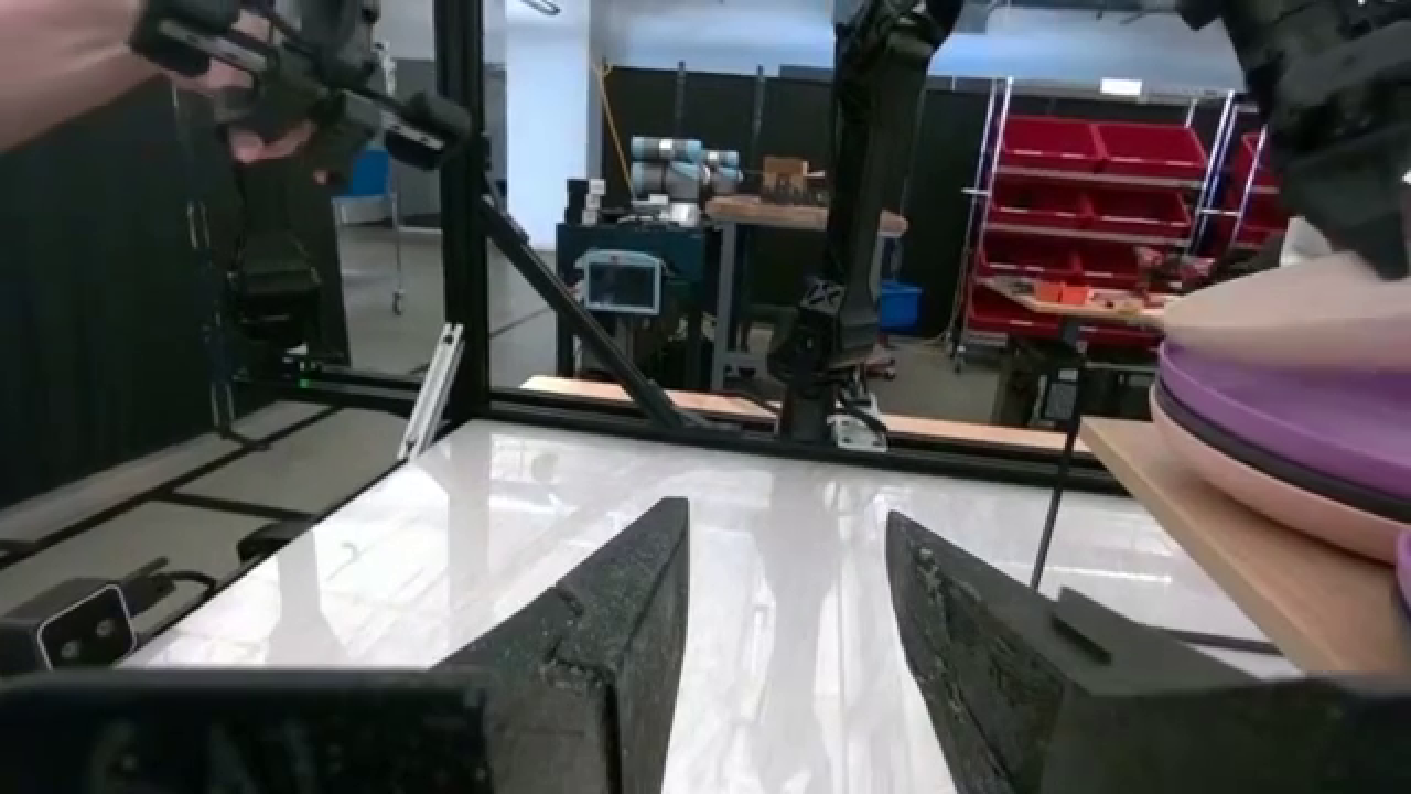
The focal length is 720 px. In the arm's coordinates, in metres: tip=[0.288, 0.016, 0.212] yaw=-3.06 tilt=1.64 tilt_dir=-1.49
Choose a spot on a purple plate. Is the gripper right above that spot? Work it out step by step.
Purple plate: pixel (1326, 417)
Spot straight below the gripper: below the image
Gap right in the image ≈ 0.232 m
Gap up in the image ≈ 0.165 m
Image right, in the arm's axes = (cos(yaw), sin(yaw)) = (cos(-3.06), sin(-3.06)) = (-0.997, -0.082)
Image up, in the arm's axes = (-sin(yaw), cos(yaw)) = (0.082, -0.997)
Move = gap right × image right + gap up × image up = 0.232 × (-0.997, -0.082) + 0.165 × (0.082, -0.997) = (-0.218, -0.184) m
Goal = tip + move = (0.288, 0.016) + (-0.218, -0.184) = (0.070, -0.168) m
Length of the move = √((-0.218)² + (-0.184)²) = 0.285 m
Lined up (within 0.02 m)? 0.285 ≥ 0.02, so no
